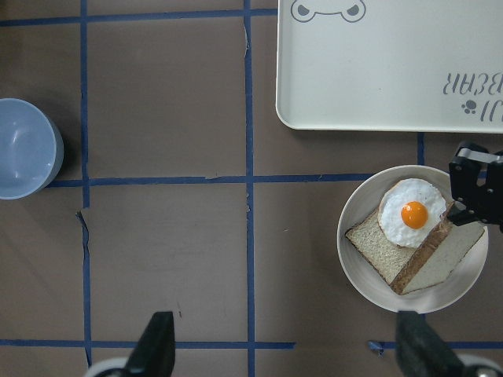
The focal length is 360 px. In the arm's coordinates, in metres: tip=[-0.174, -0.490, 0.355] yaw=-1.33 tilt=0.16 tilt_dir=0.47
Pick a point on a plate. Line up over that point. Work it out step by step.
Plate: at (432, 298)
Spot straight below the gripper: (274, 240)
Offset right in the image ≈ 0.213 m
Offset up in the image ≈ -0.082 m
Image right, in the arm's axes = (cos(yaw), sin(yaw)) = (cos(-1.33), sin(-1.33)) = (0.238, -0.971)
Image up, in the arm's axes = (-sin(yaw), cos(yaw)) = (0.971, 0.238)
Move = offset right × image right + offset up × image up = 0.213 × (0.238, -0.971) + (-0.082) × (0.971, 0.238) = (-0.029, -0.226) m
Target = tip + move = (-0.174, -0.490) + (-0.029, -0.226) = (-0.203, -0.716) m
Distance to move = √((-0.029)² + (-0.226)²) = 0.228 m
Already lined up (within 0.02 m)? 0.228 ≥ 0.02, so no
